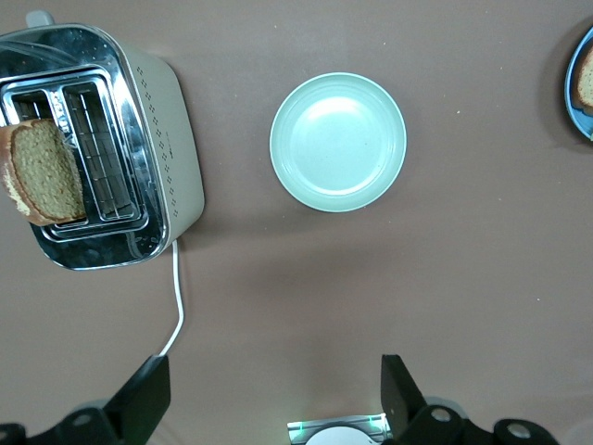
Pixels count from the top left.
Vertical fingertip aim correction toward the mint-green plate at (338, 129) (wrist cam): Up
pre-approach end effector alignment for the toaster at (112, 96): 176 mm to the left / 174 mm up
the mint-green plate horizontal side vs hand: Right
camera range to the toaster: 355 mm
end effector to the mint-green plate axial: 386 mm
